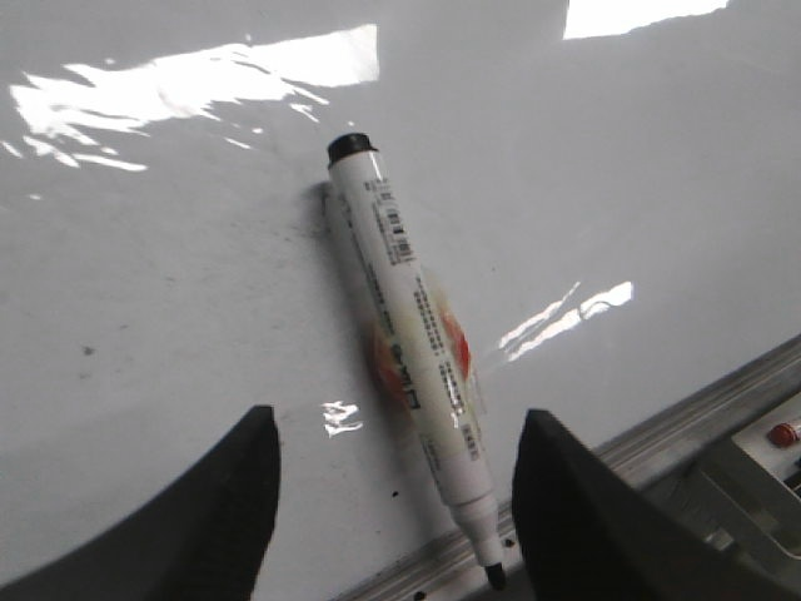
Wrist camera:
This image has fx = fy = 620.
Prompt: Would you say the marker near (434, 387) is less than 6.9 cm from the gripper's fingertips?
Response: yes

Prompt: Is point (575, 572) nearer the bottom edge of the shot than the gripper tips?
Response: Yes.

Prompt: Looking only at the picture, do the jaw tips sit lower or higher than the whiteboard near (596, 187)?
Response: The jaw tips are lower in the picture.

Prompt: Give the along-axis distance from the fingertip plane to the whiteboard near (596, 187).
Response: Roughly 5.5 in ahead of the tips.

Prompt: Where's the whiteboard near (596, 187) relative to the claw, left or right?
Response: Right, as far as I can tell.

